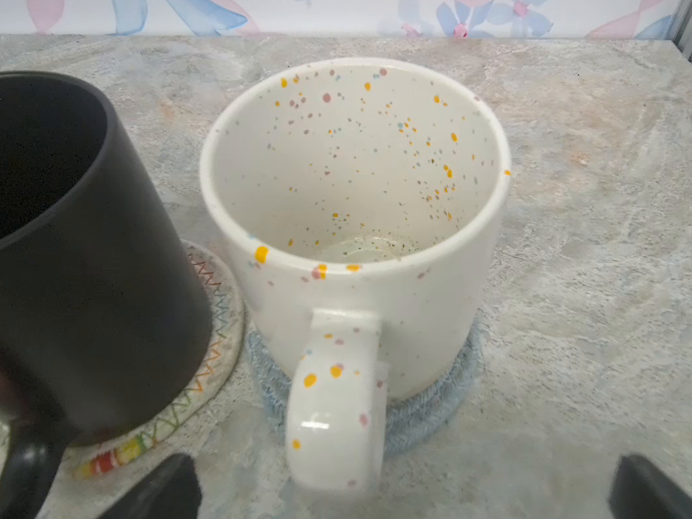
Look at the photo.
- the speckled mug at <354, 165> L/R: left
- viewer distance to the speckled mug at <354, 165> (inches): 7.2
